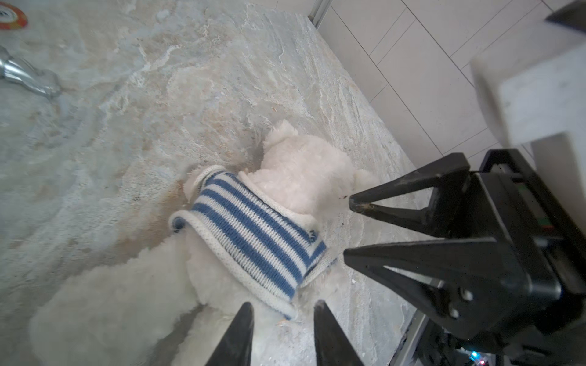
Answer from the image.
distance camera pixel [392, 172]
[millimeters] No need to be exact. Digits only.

485

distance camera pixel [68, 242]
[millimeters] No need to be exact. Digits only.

181

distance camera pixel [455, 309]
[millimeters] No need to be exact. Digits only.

117

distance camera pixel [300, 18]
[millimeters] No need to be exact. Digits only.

601

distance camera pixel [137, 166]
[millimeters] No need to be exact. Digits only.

233

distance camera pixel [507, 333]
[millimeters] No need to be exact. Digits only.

109

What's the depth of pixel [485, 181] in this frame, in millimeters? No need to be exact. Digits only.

119

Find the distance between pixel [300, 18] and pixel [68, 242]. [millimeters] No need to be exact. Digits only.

714

